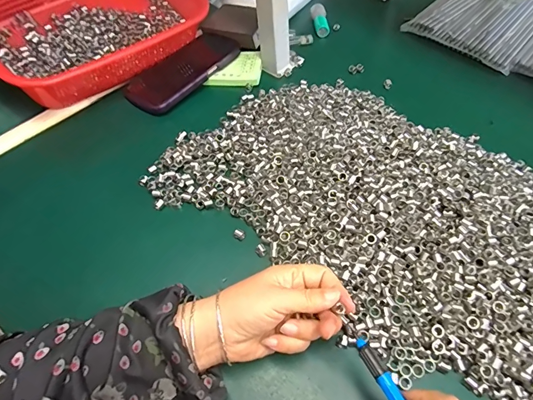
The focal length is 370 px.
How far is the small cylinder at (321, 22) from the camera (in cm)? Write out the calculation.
Opposite edges: (316, 3), (323, 38)
Actual span ≈ 5.9 cm
Span in the image = √((323 - 316)² + (38 - 3)²) = 36 px
Distance = focal length · actual span / span in the image = 370 · 5.9 / 36 = 60.6 cm
